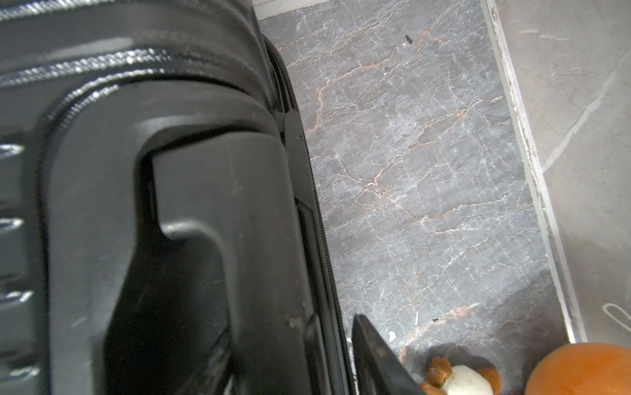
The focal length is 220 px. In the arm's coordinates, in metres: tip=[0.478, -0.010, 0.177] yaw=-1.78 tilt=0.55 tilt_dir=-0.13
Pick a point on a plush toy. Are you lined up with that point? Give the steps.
Plush toy: at (460, 375)
Where the gripper would land: (313, 257)
Gap right in the image ≈ 0.151 m
Gap up in the image ≈ -0.103 m
Image right, in the arm's axes = (cos(yaw), sin(yaw)) = (cos(-1.78), sin(-1.78)) = (-0.208, -0.978)
Image up, in the arm's axes = (-sin(yaw), cos(yaw)) = (0.978, -0.208)
Move = gap right × image right + gap up × image up = 0.151 × (-0.208, -0.978) + (-0.103) × (0.978, -0.208) = (-0.132, -0.126) m
Target = tip + move = (0.478, -0.010) + (-0.132, -0.126) = (0.346, -0.136) m
Length of the move = √((-0.132)² + (-0.126)²) = 0.182 m
Lined up (within 0.02 m)? 0.182 ≥ 0.02, so no
